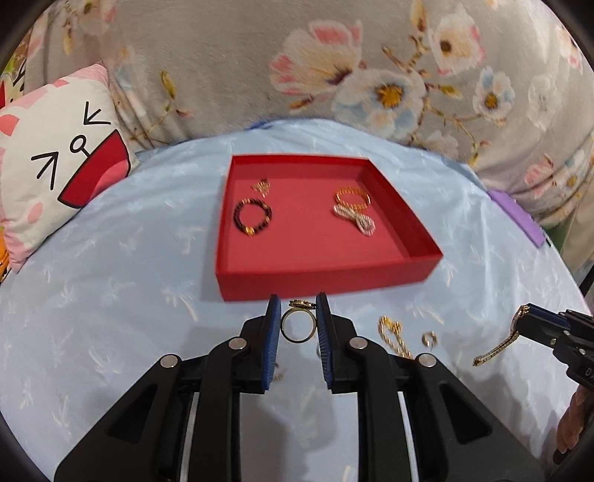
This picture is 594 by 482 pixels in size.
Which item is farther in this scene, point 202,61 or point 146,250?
point 202,61

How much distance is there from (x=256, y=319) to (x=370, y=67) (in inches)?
19.25

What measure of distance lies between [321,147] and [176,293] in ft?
1.18

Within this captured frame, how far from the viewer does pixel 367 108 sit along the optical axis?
429mm

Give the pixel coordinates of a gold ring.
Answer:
(296,325)

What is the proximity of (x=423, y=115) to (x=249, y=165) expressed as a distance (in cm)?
43.1

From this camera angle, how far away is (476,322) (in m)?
0.21

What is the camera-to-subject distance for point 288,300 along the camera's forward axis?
220 millimetres

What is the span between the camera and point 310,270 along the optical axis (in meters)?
0.19

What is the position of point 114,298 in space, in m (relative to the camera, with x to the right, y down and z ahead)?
(-0.203, 0.064, 0.188)

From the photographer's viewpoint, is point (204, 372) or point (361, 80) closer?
point (204, 372)

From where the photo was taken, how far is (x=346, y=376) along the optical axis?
0.07 meters

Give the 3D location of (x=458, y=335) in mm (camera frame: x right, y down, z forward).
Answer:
(185, 108, 197)

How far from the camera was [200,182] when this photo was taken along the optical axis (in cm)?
35.5

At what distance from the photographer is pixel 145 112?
0.38 m

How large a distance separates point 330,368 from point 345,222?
0.877 ft

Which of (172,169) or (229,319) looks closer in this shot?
(229,319)

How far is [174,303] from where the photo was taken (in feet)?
0.66
